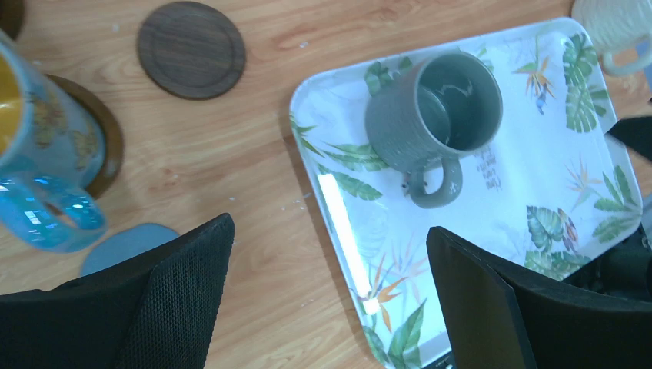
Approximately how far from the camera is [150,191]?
0.28 metres

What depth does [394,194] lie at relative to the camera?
34.7cm

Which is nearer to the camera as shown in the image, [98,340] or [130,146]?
[98,340]

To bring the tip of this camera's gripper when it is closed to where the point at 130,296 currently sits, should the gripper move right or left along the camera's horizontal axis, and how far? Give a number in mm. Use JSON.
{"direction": "left", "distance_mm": 44}

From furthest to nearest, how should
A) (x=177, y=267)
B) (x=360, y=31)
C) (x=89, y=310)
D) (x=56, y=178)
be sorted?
(x=360, y=31), (x=56, y=178), (x=177, y=267), (x=89, y=310)

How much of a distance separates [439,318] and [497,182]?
171mm

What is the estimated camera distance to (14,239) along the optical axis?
0.807ft

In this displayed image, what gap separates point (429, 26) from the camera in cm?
38.7

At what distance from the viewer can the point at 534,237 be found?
0.40 meters

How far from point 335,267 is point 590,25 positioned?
1.552 feet

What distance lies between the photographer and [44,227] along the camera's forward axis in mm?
168

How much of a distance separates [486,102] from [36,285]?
15.70 inches

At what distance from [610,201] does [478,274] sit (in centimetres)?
50.3

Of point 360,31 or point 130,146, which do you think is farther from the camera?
point 360,31

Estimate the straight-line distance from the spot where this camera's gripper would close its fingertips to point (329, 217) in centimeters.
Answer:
16.9

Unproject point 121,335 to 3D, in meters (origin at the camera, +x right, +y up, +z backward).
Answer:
(-0.045, -0.032, -0.071)

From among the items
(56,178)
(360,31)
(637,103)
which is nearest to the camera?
(56,178)

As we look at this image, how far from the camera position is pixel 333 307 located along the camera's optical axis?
0.32 metres

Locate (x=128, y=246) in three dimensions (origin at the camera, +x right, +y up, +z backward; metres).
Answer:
(-0.166, -0.048, -0.268)

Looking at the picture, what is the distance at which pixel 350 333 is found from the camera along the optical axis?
32.6 centimetres

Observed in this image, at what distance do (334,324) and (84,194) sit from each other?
9.29 inches

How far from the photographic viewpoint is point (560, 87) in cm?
44.2

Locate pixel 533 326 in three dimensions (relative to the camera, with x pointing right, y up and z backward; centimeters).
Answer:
(4.3, -3.0, -7.0)

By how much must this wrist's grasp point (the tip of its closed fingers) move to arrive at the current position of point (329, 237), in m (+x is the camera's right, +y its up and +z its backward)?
(-0.002, -0.030, -0.177)

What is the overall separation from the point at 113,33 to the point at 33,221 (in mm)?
190

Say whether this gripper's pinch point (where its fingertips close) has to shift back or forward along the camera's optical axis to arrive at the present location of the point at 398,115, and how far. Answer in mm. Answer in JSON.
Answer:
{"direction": "forward", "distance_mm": 135}
